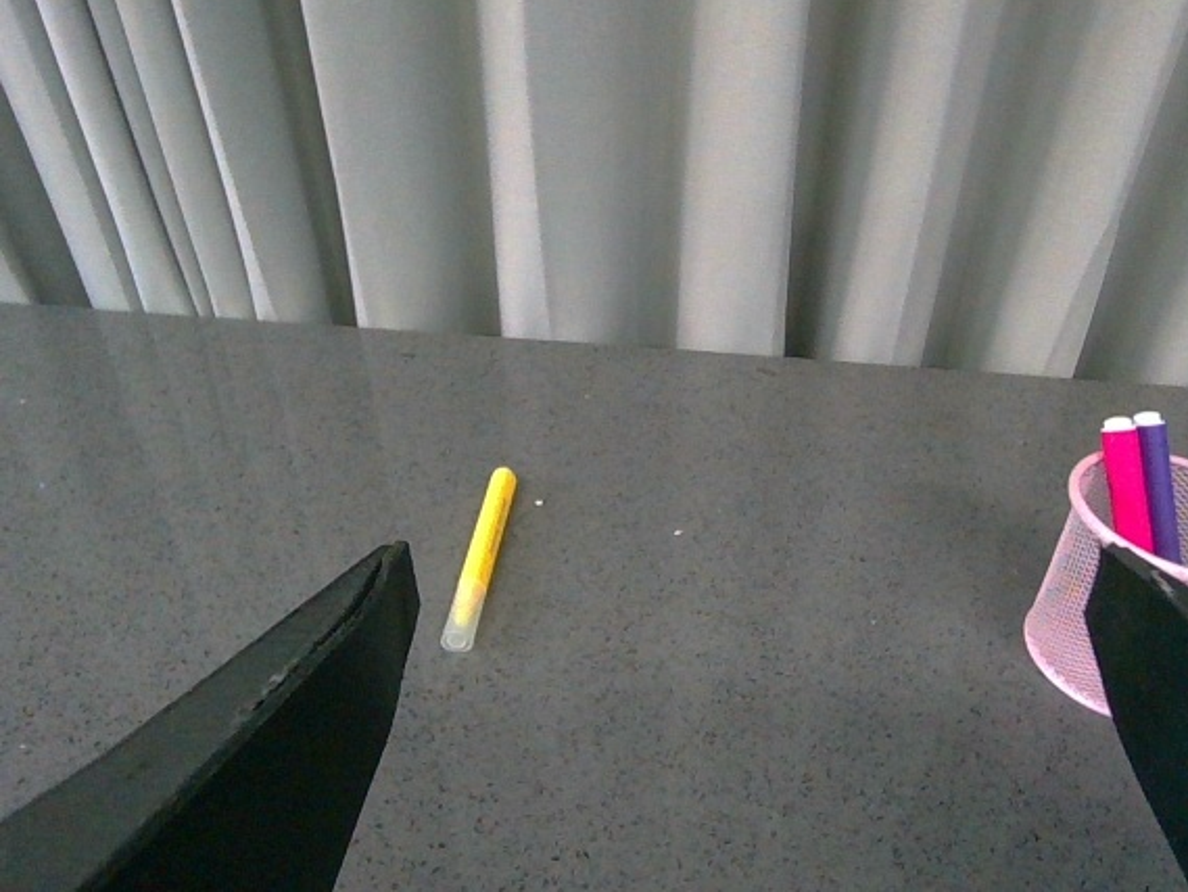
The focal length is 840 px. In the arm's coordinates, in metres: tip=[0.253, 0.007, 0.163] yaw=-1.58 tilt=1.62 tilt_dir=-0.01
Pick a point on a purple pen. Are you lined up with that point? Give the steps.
Purple pen: pixel (1153, 433)
Spot straight below the gripper: below the picture
Gap right in the picture ≈ 0.202 m
Gap up in the picture ≈ 0.228 m
Picture right, in the arm's axes = (cos(yaw), sin(yaw)) = (cos(-1.58), sin(-1.58)) = (-0.009, -1.000)
Picture up, in the arm's axes = (-sin(yaw), cos(yaw)) = (1.000, -0.009)
Move = gap right × picture right + gap up × picture up = 0.202 × (-0.009, -1.000) + 0.228 × (1.000, -0.009) = (0.226, -0.204) m
Goal = tip + move = (0.253, 0.007) + (0.226, -0.204) = (0.479, -0.197) m
Distance to move = √(0.226² + (-0.204)²) = 0.304 m
Lined up (within 0.02 m)? 0.304 ≥ 0.02, so no
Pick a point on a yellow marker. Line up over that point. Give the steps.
Yellow marker: pixel (462, 625)
Spot straight below the gripper: below the picture
Gap right in the picture ≈ -0.103 m
Gap up in the picture ≈ 0.233 m
Picture right, in the arm's axes = (cos(yaw), sin(yaw)) = (cos(-1.58), sin(-1.58)) = (-0.009, -1.000)
Picture up, in the arm's axes = (-sin(yaw), cos(yaw)) = (1.000, -0.009)
Move = gap right × picture right + gap up × picture up = -0.103 × (-0.009, -1.000) + 0.233 × (1.000, -0.009) = (0.234, 0.101) m
Goal = tip + move = (0.253, 0.007) + (0.234, 0.101) = (0.487, 0.108) m
Distance to move = √(0.234² + 0.101²) = 0.255 m
Lined up to begin with (within 0.02 m)? 0.255 ≥ 0.02, so no
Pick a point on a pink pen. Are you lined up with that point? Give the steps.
Pink pen: pixel (1124, 475)
Spot straight below the gripper: below the picture
Gap right in the picture ≈ 0.196 m
Gap up in the picture ≈ 0.230 m
Picture right, in the arm's axes = (cos(yaw), sin(yaw)) = (cos(-1.58), sin(-1.58)) = (-0.009, -1.000)
Picture up, in the arm's axes = (-sin(yaw), cos(yaw)) = (1.000, -0.009)
Move = gap right × picture right + gap up × picture up = 0.196 × (-0.009, -1.000) + 0.230 × (1.000, -0.009) = (0.228, -0.198) m
Goal = tip + move = (0.253, 0.007) + (0.228, -0.198) = (0.481, -0.191) m
Distance to move = √(0.228² + (-0.198)²) = 0.302 m
Lined up (within 0.02 m)? 0.302 ≥ 0.02, so no
